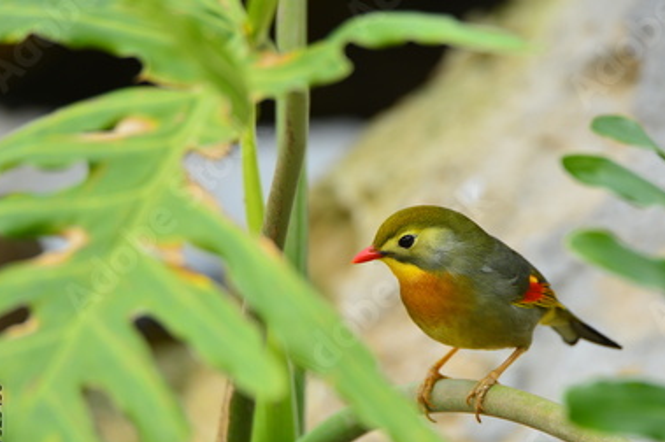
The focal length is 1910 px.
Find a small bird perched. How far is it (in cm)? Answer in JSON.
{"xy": [469, 290], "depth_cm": 89.3}
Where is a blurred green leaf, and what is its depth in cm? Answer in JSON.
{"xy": [371, 35], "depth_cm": 65.9}
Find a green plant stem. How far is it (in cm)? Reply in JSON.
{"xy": [241, 400], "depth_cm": 82.5}
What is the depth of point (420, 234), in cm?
88.7
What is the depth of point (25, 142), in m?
0.693
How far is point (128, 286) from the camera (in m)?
0.635
